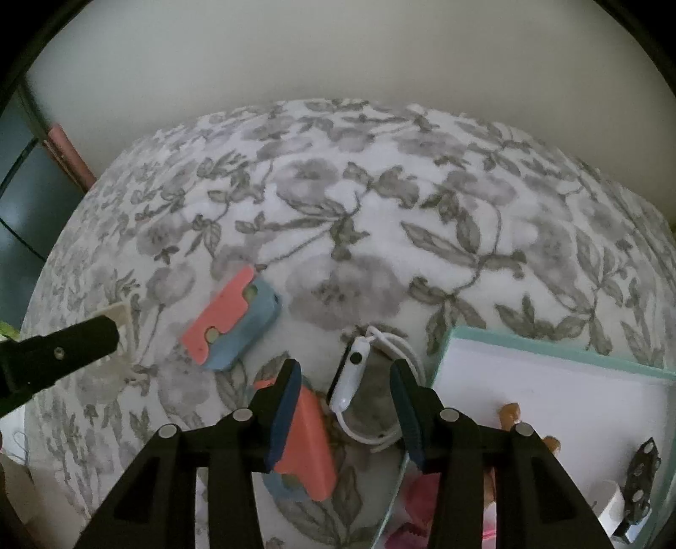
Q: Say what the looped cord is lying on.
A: The looped cord is lying on a cloth with a grey floral pattern.
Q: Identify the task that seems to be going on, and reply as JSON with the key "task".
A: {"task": "picking up a coral-and-blue block with the gripper"}
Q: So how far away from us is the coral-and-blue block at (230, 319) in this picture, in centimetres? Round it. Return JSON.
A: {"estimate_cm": 15}
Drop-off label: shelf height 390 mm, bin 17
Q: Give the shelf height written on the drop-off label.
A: The shelf height on the label is 390 mm.
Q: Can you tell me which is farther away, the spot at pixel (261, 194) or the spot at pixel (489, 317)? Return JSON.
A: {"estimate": "spot at pixel (261, 194)"}
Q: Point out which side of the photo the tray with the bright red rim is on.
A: Right side, but its rim is pale green, not red.
